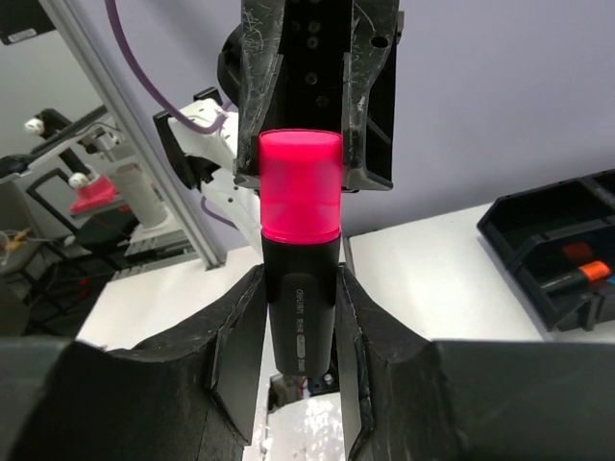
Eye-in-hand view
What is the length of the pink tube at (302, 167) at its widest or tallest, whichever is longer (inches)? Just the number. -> 1.5
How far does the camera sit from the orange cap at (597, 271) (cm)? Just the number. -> 54.9
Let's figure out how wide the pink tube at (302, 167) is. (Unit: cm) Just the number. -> 2.7
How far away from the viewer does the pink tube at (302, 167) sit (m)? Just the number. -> 0.115
